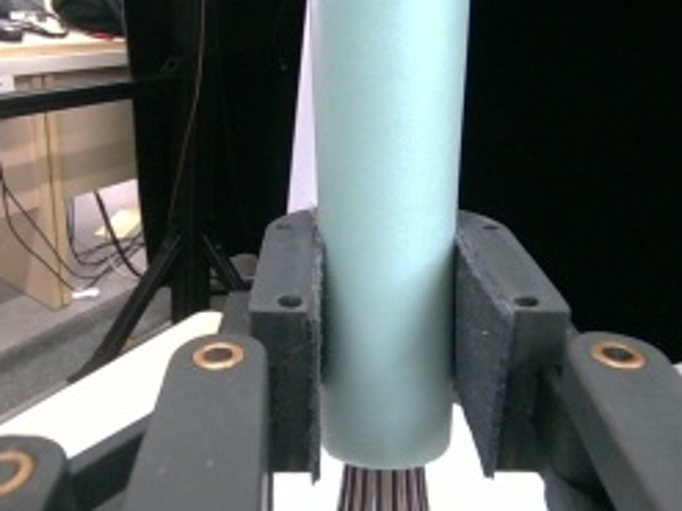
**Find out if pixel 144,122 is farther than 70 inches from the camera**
nope

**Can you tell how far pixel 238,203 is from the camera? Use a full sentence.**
Pixel 238,203 lies at roughly 160.9 centimeters from the camera.

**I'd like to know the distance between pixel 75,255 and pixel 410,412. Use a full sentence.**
The distance of pixel 75,255 from pixel 410,412 is about 190.4 centimeters.

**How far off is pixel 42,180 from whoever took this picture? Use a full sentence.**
Pixel 42,180 appears at a camera distance of 155.5 centimeters.

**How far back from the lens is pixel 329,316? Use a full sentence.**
Pixel 329,316 has a depth from the camera of 9.5 centimeters.

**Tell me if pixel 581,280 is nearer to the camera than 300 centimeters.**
yep

